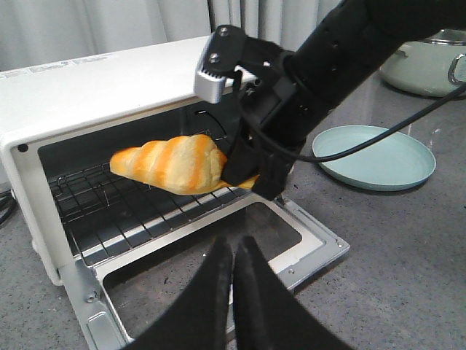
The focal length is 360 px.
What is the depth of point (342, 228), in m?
0.491
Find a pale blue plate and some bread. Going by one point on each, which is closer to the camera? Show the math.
Pale blue plate: at (398, 163), depth: about 62.0 cm
Bread: at (183, 164), depth: about 33.9 cm
Comparison: 33.9 < 62.0
Answer: bread
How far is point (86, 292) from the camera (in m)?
0.359
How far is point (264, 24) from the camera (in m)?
0.774
